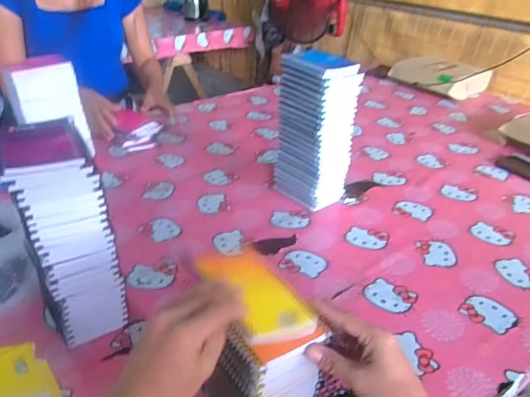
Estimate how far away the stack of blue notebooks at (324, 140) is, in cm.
92.7
